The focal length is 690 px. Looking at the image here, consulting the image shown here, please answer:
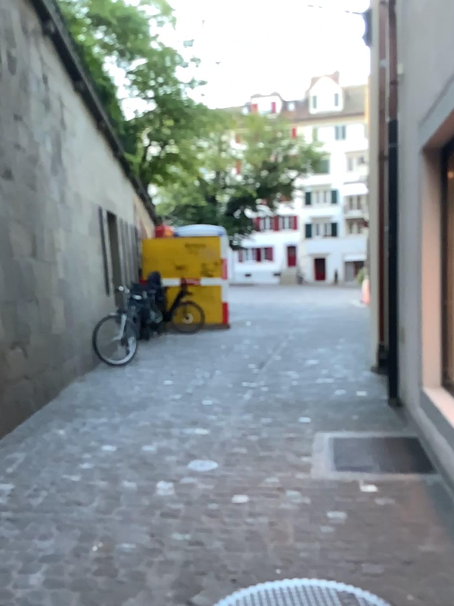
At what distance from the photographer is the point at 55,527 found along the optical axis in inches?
131

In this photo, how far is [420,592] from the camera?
8.47 feet

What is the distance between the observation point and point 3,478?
4.04 m

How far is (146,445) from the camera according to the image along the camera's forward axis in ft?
15.6

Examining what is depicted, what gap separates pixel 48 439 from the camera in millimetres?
4911

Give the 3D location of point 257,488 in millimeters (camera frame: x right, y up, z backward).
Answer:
(173, -1049, -3876)

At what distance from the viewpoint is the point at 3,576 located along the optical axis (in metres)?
2.80

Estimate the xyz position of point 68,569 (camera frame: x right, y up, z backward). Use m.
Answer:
(-0.67, -1.13, -2.87)

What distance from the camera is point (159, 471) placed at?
4.19m

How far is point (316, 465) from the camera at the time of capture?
4260 mm

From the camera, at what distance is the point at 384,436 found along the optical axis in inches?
193

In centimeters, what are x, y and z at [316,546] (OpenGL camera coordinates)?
(40, -109, -306)
